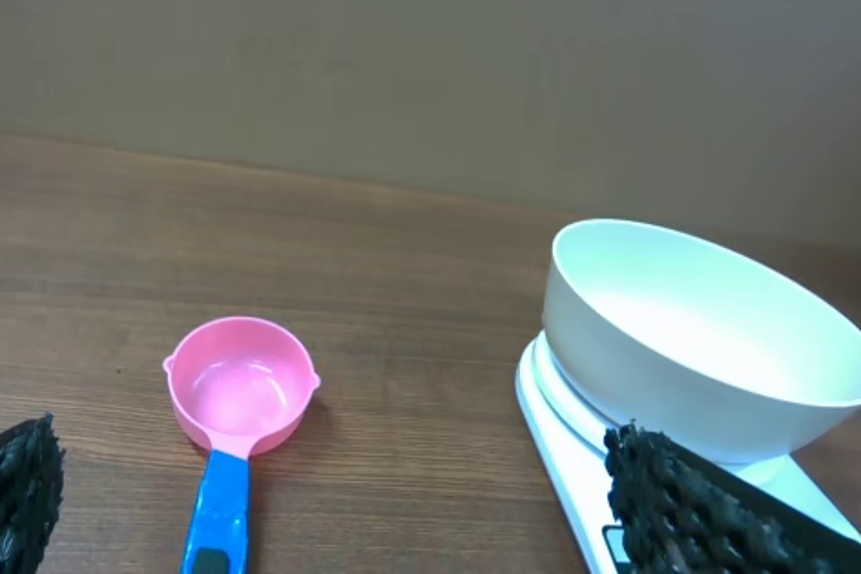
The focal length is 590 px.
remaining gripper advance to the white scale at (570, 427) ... 17.7 cm
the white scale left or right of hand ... Right
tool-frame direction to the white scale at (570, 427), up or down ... Down
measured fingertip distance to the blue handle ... 17.6 cm
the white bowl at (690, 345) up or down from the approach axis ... Down
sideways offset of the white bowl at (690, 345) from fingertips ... Right by 22.2 cm
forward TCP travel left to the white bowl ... 24.7 cm
